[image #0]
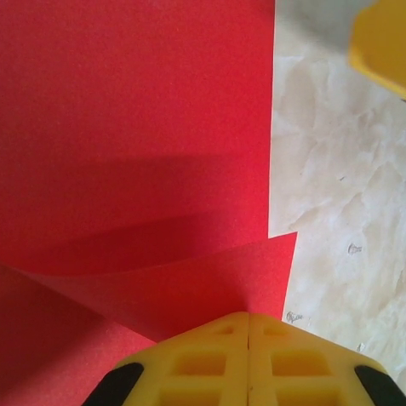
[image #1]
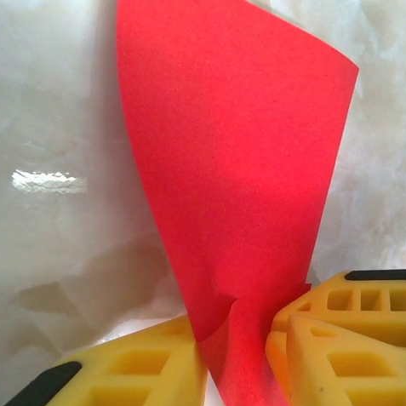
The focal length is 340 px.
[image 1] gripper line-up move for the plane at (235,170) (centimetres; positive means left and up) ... +0.5, +3.2
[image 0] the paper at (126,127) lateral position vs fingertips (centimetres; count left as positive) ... +3.4
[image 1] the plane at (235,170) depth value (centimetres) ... 11.6
